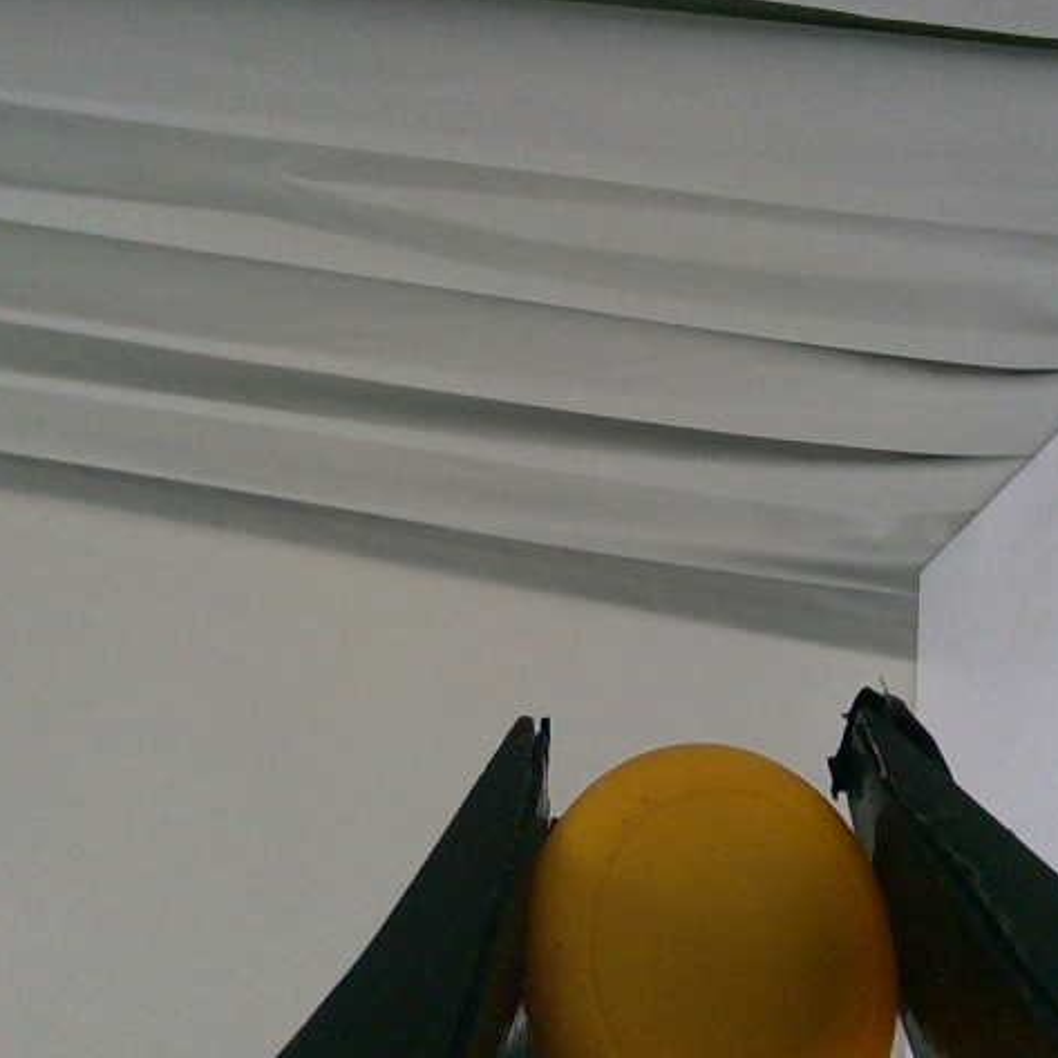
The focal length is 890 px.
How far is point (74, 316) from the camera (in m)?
0.622
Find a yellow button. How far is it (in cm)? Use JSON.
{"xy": [707, 924], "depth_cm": 7.8}
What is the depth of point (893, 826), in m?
0.083
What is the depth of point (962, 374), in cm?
58.7
